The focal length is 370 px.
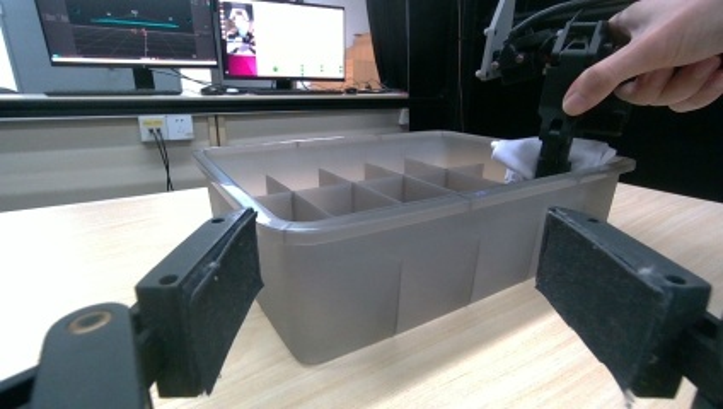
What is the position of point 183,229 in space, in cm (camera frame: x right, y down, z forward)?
(-17.5, 2.4, 36.2)

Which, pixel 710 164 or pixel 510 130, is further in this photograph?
pixel 510 130

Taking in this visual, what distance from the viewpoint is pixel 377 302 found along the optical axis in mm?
191

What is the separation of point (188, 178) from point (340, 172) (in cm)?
109.5

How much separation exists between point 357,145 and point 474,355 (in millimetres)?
276

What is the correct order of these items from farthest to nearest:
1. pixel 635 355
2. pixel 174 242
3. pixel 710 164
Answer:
1. pixel 710 164
2. pixel 174 242
3. pixel 635 355

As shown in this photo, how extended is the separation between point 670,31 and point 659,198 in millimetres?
315

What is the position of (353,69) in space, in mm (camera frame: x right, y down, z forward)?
(-44, -750, 2039)

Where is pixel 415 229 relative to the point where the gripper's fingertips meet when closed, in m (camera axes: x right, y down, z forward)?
(0.017, 0.005, 0.072)

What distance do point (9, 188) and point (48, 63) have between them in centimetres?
98.8

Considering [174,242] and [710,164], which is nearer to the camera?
[174,242]

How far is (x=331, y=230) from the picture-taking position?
152mm

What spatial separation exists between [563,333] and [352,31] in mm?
2303

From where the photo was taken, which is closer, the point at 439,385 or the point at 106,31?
the point at 439,385

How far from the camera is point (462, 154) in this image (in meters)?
0.451

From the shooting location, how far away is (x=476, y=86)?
4.717ft

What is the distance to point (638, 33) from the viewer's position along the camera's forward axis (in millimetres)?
242

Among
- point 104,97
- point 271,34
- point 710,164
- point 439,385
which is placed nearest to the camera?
point 439,385

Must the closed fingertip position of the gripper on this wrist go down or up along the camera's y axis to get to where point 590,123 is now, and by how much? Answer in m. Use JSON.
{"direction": "up", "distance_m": 0.069}

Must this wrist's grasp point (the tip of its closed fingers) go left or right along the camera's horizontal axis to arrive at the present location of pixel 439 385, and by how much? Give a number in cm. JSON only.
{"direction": "right", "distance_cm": 2.7}

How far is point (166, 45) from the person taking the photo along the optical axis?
1.505 meters

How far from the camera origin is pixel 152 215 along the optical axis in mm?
395

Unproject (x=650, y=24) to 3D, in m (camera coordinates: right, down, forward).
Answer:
(0.186, -0.116, 0.237)

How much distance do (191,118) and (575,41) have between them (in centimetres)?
128.2

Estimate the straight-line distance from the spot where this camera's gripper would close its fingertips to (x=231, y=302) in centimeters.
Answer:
5.1

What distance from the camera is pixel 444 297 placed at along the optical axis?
0.718 feet

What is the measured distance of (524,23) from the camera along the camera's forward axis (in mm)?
281
